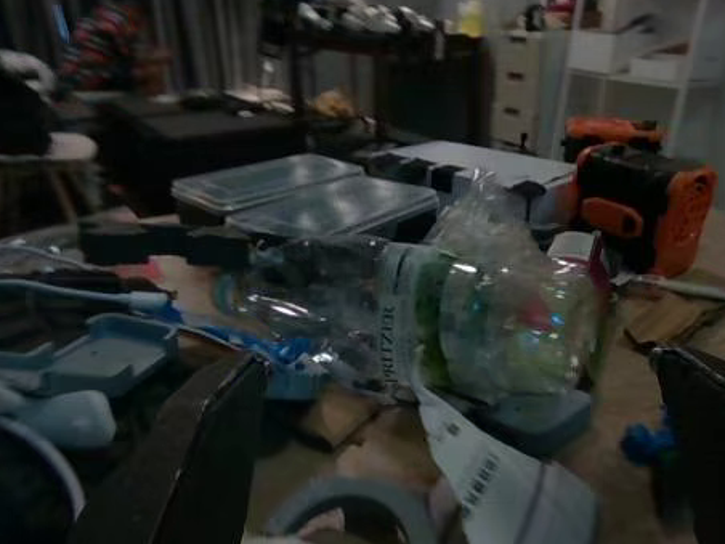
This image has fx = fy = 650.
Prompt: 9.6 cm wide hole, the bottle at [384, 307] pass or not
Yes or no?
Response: yes

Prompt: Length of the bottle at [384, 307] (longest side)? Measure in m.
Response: around 0.21 m

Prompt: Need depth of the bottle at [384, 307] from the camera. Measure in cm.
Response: Looks like 31 cm.

